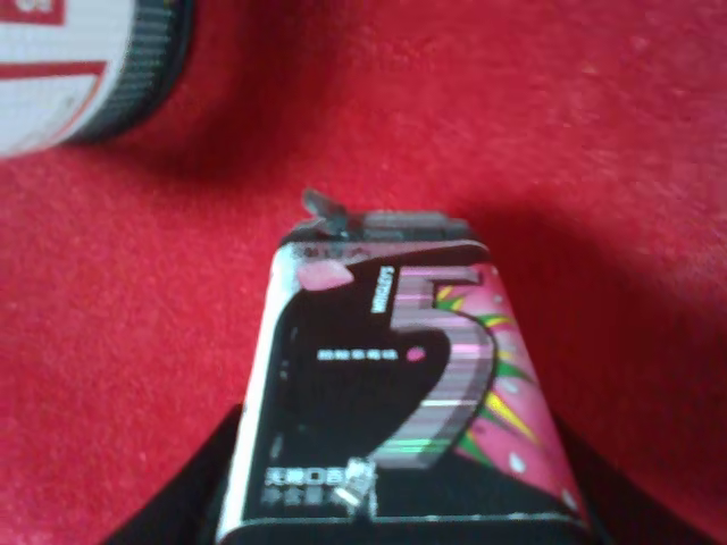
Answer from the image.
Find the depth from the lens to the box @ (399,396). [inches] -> The box @ (399,396) sits about 3.5 inches away.
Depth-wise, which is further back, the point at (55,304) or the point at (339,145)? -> The point at (55,304) is more distant.
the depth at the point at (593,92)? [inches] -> 6.6 inches or so.
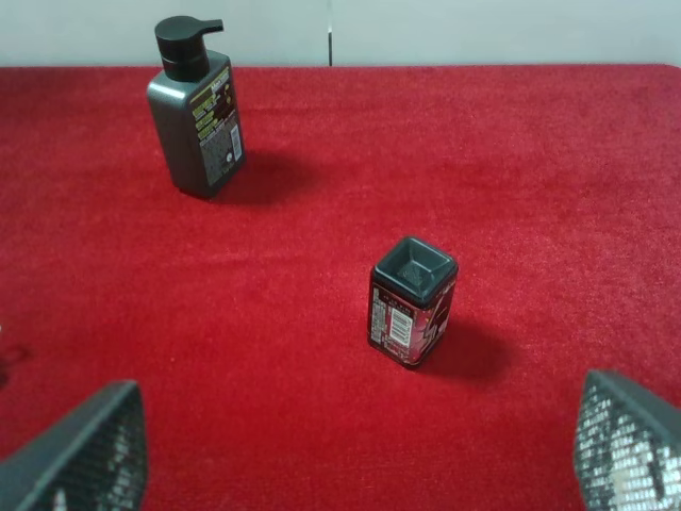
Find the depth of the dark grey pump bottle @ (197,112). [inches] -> The dark grey pump bottle @ (197,112) sits about 18.8 inches away.
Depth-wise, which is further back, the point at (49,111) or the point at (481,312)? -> The point at (49,111) is more distant.
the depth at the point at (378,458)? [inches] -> 15.5 inches or so.
